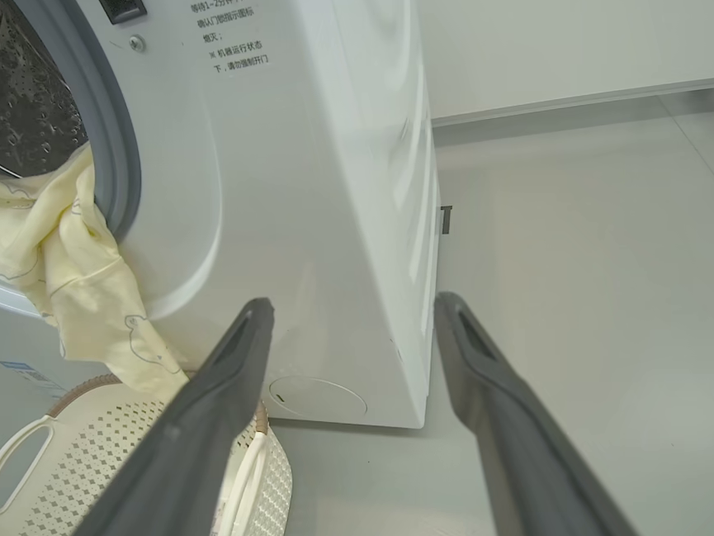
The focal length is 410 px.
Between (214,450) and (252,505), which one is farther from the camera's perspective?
(252,505)

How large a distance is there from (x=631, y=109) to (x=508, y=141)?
25.0cm

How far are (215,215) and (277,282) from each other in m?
0.065

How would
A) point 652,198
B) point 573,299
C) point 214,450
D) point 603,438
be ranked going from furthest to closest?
point 652,198, point 573,299, point 603,438, point 214,450

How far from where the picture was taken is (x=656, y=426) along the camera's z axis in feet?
1.356

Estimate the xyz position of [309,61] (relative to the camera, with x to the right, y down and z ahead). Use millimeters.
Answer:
(-22, -94, 180)

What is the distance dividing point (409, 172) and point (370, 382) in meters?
0.206

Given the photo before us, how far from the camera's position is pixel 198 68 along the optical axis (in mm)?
189

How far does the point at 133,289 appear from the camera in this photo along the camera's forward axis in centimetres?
34.0

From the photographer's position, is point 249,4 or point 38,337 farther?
point 38,337

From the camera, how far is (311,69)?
18.2 centimetres

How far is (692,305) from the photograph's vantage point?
19.31 inches

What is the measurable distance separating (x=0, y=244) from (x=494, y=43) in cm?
70.7

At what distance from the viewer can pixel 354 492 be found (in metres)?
0.442

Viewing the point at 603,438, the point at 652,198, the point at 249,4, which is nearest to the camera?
the point at 249,4

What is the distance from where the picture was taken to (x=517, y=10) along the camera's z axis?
23.97 inches

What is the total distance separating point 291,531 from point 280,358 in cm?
20.1

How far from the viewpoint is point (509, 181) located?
73.1cm

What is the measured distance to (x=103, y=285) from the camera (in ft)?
1.064

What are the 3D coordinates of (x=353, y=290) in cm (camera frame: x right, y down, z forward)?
(-0.3, 1.6, 28.9)

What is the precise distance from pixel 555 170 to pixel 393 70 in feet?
1.663

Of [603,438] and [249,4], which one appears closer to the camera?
[249,4]

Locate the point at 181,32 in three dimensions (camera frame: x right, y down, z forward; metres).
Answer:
(-0.081, -0.109, 0.179)
